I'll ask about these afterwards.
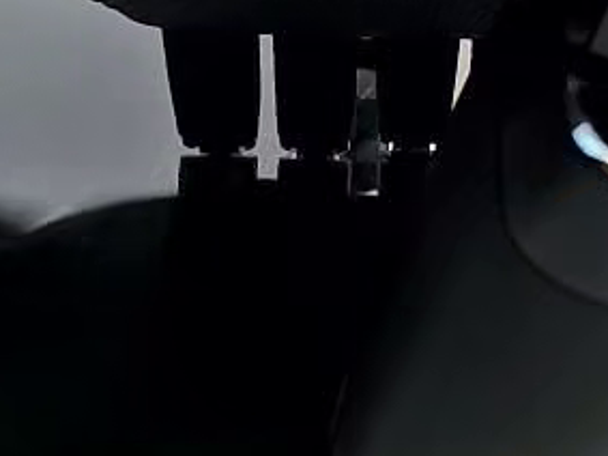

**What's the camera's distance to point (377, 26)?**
about 85 mm

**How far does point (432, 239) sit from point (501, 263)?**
about 11 mm

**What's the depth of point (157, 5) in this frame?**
about 77 mm

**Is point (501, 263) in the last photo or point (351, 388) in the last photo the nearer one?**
point (501, 263) in the last photo

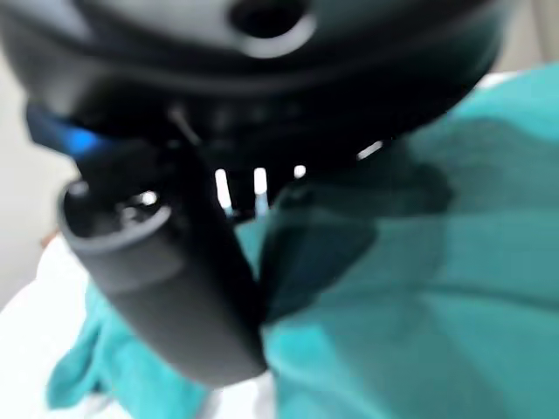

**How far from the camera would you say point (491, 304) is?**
about 67 mm

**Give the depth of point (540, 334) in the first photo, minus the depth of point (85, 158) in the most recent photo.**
26 mm

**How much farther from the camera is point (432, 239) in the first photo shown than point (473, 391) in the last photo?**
24 mm

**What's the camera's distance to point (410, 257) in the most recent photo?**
about 85 mm

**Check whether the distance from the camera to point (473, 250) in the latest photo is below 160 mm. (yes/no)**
yes

